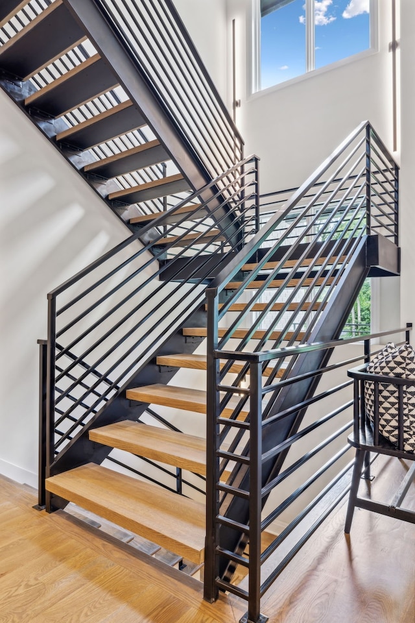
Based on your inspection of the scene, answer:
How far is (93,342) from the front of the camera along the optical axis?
127 inches

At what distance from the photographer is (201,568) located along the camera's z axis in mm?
1739

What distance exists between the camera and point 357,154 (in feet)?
14.7

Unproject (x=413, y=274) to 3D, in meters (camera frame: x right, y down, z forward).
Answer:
(1.71, -0.31, 3.23)

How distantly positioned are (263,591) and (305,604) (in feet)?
0.55

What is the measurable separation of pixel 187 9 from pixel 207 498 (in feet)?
19.1

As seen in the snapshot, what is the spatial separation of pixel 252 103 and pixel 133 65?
135 inches

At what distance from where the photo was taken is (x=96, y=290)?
10.6ft

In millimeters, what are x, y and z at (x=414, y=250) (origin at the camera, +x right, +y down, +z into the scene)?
(1712, -508, 3219)

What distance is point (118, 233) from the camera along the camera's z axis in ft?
11.3

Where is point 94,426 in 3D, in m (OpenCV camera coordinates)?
(-0.64, 0.66, 2.22)

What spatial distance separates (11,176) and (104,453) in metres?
2.00

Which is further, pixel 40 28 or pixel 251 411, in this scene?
pixel 40 28

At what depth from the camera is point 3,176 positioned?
270 centimetres

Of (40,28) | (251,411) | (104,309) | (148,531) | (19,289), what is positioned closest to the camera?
(251,411)

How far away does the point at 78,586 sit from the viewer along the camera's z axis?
57.5 inches

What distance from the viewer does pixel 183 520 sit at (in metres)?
1.60

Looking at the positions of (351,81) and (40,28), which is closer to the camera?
(40,28)

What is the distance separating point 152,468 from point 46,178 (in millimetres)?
2865

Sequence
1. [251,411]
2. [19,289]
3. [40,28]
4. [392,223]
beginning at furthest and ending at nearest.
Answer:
[392,223], [19,289], [40,28], [251,411]

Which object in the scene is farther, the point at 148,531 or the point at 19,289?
the point at 19,289

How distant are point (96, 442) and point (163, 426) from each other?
1.80 metres

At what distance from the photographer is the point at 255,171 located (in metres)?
3.45
